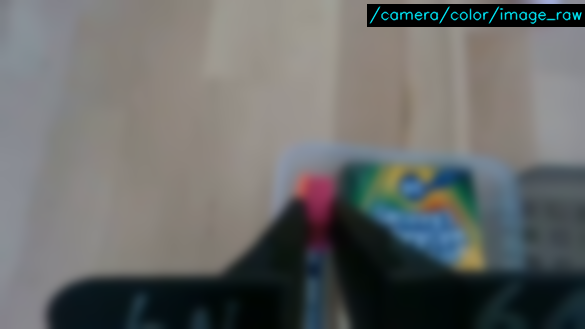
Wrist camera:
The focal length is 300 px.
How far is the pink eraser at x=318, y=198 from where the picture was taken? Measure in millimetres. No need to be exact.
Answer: Roughly 99 millimeters.
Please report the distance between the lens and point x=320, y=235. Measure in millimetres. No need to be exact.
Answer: 96 millimeters or so.
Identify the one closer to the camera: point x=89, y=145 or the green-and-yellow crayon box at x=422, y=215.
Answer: The green-and-yellow crayon box at x=422, y=215 is closer to the camera.
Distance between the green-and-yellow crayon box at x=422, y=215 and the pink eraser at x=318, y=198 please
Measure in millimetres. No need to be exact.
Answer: Somewhere around 85 millimeters.
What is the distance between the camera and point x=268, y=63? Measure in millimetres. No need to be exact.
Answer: It's about 212 millimeters away.
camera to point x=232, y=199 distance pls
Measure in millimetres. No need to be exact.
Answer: That's 191 millimeters.
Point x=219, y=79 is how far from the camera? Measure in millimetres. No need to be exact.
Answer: I'd say 209 millimeters.
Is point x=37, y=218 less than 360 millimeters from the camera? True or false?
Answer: True.
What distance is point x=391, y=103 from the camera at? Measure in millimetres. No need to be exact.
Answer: The depth is 208 millimeters.
